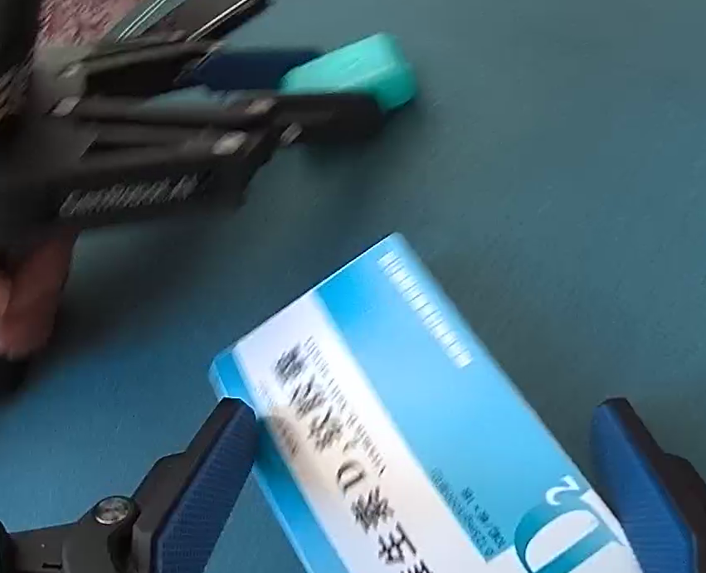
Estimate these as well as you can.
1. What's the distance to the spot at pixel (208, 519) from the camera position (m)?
The z-distance from the camera to the spot at pixel (208, 519) is 0.087 m.
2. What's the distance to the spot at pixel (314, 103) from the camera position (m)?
The z-distance from the camera to the spot at pixel (314, 103) is 0.154 m.
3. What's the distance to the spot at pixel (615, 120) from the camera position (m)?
The z-distance from the camera to the spot at pixel (615, 120) is 0.160 m.
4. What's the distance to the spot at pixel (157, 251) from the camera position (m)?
The z-distance from the camera to the spot at pixel (157, 251) is 0.203 m.
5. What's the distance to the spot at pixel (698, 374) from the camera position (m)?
The z-distance from the camera to the spot at pixel (698, 374) is 0.115 m.
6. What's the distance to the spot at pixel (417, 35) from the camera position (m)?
The z-distance from the camera to the spot at pixel (417, 35) is 0.215 m.
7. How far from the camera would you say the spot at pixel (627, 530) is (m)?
The camera sees the spot at pixel (627, 530) at a depth of 0.078 m.
